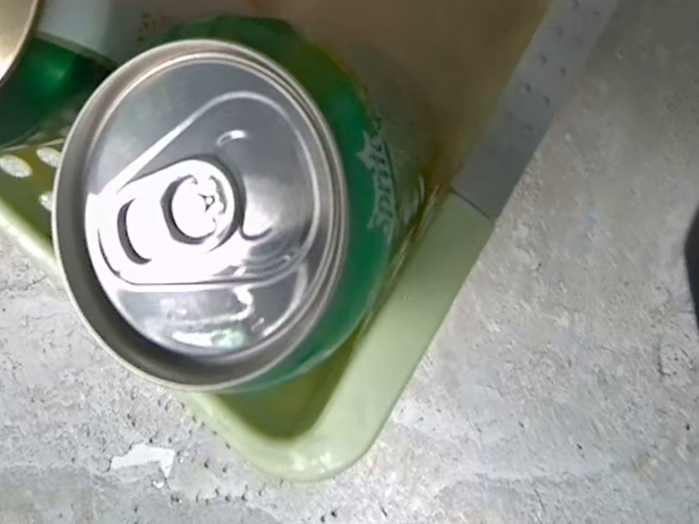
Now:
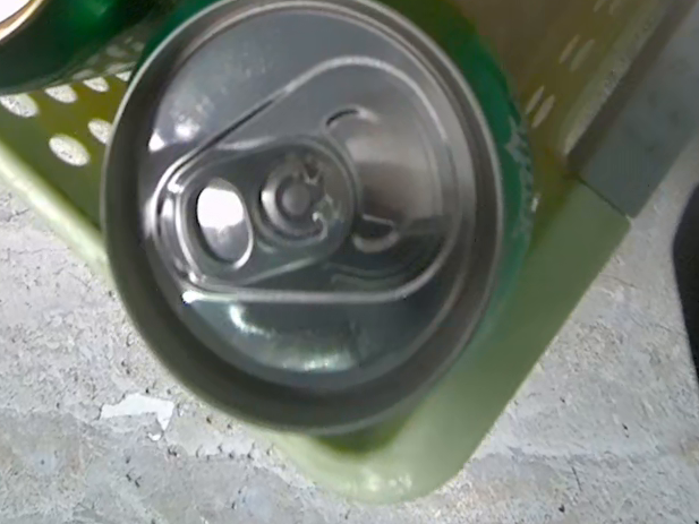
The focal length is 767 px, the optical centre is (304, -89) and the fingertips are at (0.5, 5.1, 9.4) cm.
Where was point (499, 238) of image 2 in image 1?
[346, 225]
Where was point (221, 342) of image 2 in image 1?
[146, 326]
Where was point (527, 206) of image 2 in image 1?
[385, 205]
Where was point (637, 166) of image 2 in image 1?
[494, 174]
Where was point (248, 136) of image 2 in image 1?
[160, 160]
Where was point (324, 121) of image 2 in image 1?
[216, 144]
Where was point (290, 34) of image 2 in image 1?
[190, 79]
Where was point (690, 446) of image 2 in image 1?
[641, 462]
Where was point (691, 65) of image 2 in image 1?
[533, 86]
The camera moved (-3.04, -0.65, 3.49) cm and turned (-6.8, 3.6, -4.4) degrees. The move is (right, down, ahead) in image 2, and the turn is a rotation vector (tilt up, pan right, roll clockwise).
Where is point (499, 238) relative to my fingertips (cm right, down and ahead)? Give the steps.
Same point in image 1: (346, 225)
Lens distortion: small
Without the rotation = (346, 225) rotated by (6.8, -3.6, 4.4) degrees = (277, 123)
Shift in x = 277 − 499 = -222 px
Pixels from centre = 277 − 304 = -27 px
Depth = (focal length × move right − pixels from centre × move ahead) ÷ shift = (767 × (-3.04) − (-27) × 3.49) ÷ (-222) = (-2331.68 − (-94.23)) ÷ (-222) = -2237.45 ÷ (-222) = 10.1 cm
Right of the camera ≈ 2.6 cm
Down from the camera ≈ 4.0 cm
Offset = (right, down, depth) − fingertips = (2.6, 4.0, 10.1) − (0.5, 5.1, 9.4) = (2.1, -1.1, 0.7) cm
Between the fingers? maybe
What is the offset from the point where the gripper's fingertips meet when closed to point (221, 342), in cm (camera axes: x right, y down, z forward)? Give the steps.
Same point in image 1: (146, 326)
Lens distortion: small
Without the rotation = (146, 326) rotated by (6.8, -3.6, 4.4) degrees = (78, 206)
Shift in x = 78 − 221 = -143 px
Pixels from centre = 78 − 304 = -226 px
Depth = (focal length × move right − pixels from centre × move ahead) ÷ shift = (767 × (-3.04) − (-226) × 3.49) ÷ (-143) = (-2331.68 − (-788.74)) ÷ (-143) = -1542.94 ÷ (-143) = 10.8 cm
Right of the camera ≈ -1.2 cm
Down from the camera ≈ 5.7 cm
Offset = (right, down, depth) − fingertips = (-1.2, 5.7, 10.8) − (0.5, 5.1, 9.4) = (-1.7, 0.6, 1.4) cm
Between the fingers? maybe
